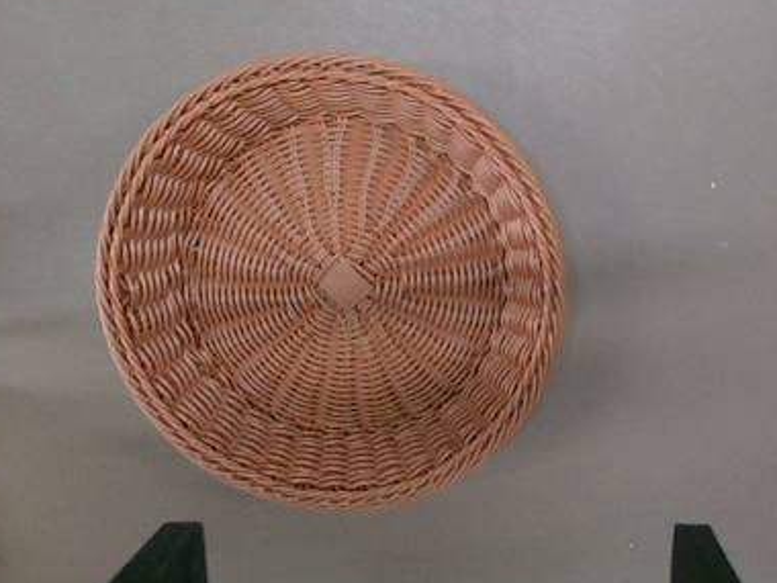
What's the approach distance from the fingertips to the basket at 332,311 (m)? 0.379
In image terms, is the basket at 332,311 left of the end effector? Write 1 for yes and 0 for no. 1
